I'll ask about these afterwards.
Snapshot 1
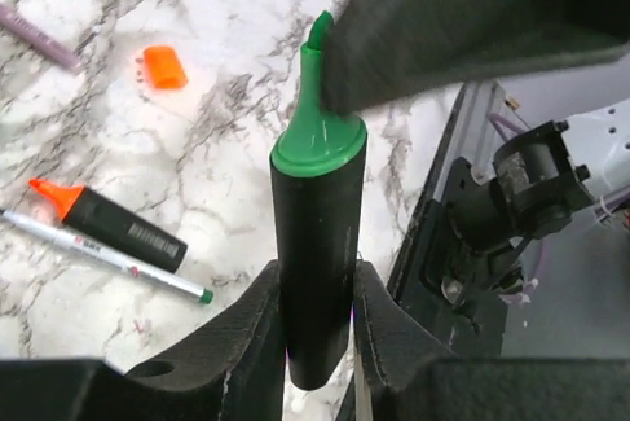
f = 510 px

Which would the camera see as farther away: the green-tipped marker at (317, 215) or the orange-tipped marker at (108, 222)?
Looks like the orange-tipped marker.
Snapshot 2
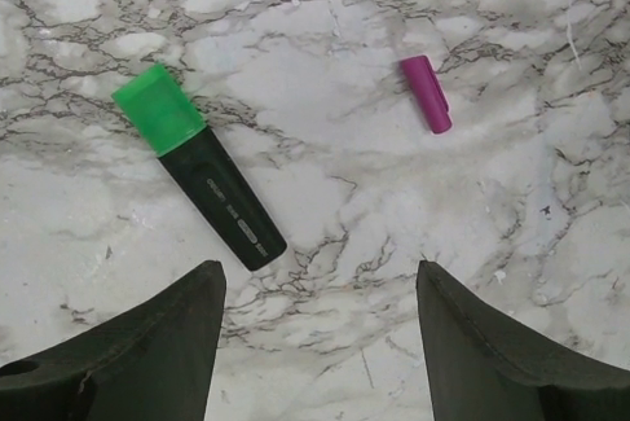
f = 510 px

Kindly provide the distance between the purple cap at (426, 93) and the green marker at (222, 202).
My estimate is 0.113m.
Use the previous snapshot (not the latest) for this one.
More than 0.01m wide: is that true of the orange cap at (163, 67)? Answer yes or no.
yes
